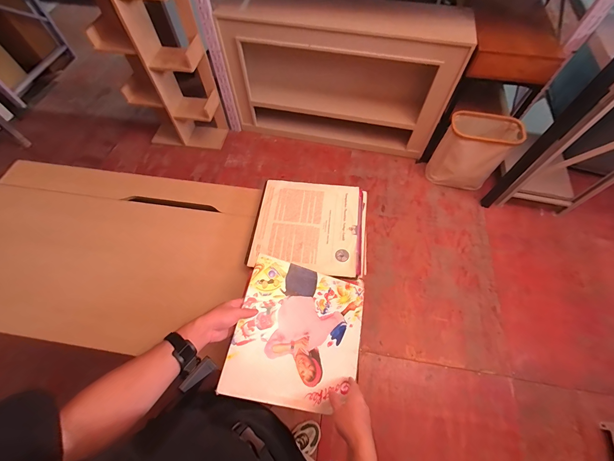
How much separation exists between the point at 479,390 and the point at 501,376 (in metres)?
0.132

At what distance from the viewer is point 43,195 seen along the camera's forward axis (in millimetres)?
937

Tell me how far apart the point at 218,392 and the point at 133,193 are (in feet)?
2.449

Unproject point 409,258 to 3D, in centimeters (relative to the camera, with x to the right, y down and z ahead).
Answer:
(62.9, 17.1, 170.4)

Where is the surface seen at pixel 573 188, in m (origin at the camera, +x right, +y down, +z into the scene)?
(1.575, -0.245, 1.646)

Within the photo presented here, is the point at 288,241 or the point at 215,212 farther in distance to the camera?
the point at 215,212

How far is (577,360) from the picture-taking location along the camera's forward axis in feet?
4.468

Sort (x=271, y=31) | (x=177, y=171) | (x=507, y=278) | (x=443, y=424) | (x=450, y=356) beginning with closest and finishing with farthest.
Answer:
(x=443, y=424)
(x=450, y=356)
(x=507, y=278)
(x=271, y=31)
(x=177, y=171)

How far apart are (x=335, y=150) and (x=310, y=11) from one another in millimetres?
894

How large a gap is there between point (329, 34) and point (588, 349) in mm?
2246

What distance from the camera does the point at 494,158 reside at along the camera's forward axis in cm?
169.2

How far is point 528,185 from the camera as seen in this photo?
1.672m

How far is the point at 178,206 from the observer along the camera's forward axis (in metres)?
0.968

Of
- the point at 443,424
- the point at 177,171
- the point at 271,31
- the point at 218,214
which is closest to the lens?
the point at 218,214

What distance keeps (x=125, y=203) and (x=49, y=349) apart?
127.9cm

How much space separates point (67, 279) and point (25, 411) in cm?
139.3

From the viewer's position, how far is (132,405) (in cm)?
42.2

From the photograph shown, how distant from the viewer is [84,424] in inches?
14.40

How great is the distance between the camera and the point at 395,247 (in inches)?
68.43

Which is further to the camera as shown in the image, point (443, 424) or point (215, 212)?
point (443, 424)

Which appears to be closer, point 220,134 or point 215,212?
point 215,212

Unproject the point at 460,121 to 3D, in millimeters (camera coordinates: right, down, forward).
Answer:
(936, -667, 1705)

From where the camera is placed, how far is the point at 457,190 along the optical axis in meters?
1.935
